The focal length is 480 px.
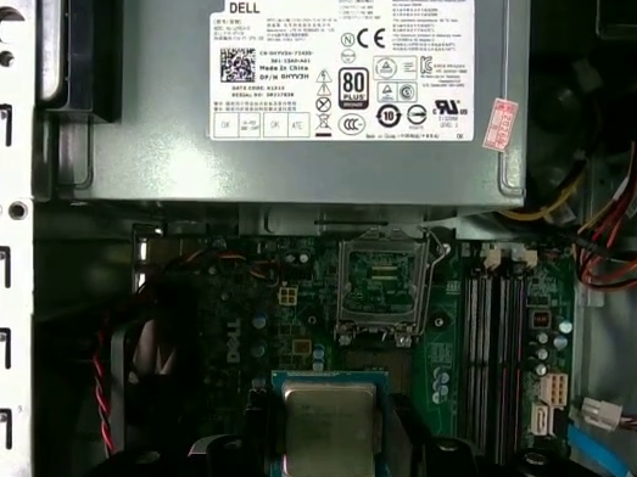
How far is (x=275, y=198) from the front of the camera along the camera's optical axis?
144mm

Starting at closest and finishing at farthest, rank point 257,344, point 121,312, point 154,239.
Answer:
1. point 121,312
2. point 154,239
3. point 257,344

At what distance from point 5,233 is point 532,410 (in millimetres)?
282

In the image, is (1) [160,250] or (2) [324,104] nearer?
(2) [324,104]

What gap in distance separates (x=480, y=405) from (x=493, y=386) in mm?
14

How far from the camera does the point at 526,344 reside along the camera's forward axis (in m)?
0.281

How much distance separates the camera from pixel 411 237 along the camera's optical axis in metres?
0.289

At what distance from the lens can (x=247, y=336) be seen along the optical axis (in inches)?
11.23

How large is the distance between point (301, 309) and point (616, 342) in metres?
0.201

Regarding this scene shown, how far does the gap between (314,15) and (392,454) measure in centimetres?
13.1

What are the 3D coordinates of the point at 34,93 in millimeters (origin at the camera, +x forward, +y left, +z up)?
(129, 76, 39)

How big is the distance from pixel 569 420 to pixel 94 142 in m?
0.277

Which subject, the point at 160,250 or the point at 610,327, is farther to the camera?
the point at 610,327

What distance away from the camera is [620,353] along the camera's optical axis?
0.993 feet

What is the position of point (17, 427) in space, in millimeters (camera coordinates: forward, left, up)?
(128, 82, -52)

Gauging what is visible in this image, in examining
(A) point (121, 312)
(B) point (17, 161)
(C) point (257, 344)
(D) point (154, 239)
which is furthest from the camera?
(C) point (257, 344)

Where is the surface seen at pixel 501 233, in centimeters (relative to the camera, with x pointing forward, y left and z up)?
(29.3, -11.0, 0.3)

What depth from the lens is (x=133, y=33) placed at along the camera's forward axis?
0.469 ft

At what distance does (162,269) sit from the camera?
267 mm

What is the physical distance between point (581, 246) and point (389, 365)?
124 mm

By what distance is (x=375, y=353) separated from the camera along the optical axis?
283 millimetres

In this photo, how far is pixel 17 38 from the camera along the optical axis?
0.425 feet

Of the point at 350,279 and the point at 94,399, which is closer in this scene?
the point at 94,399
